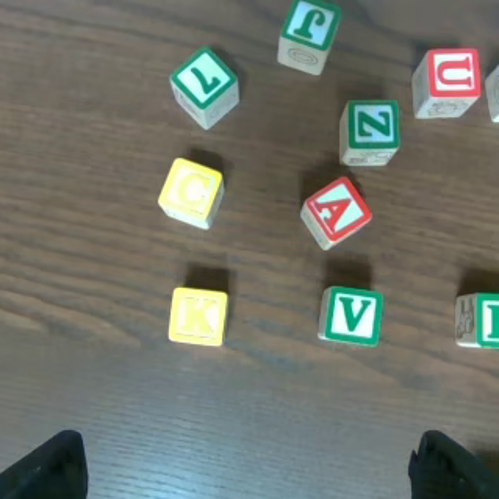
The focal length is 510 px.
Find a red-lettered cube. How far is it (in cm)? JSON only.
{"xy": [337, 213], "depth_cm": 28.9}
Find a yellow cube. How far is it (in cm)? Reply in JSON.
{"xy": [190, 197], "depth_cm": 29.2}
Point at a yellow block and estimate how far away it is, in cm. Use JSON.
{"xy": [197, 323], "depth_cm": 28.4}
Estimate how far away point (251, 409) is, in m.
0.309
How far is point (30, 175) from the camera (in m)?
0.325
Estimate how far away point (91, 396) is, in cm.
31.1
